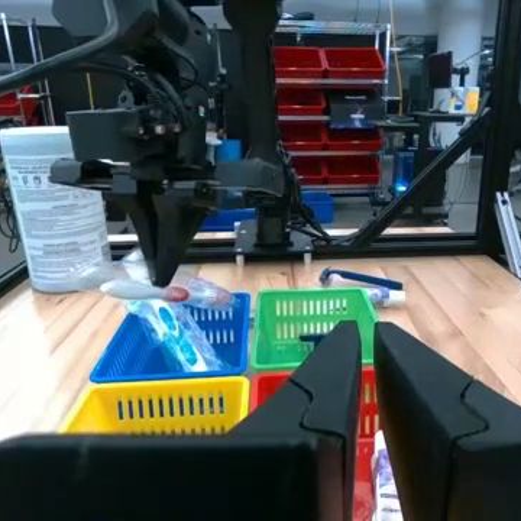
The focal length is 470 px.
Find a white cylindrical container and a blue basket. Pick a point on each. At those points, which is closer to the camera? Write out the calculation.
White cylindrical container: pixel (58, 210), depth ≈ 59.5 cm
Blue basket: pixel (133, 361), depth ≈ 39.0 cm
Depths: 39.0 < 59.5
Answer: blue basket
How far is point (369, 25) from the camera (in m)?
3.956
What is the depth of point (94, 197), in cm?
63.4
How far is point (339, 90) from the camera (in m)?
3.861
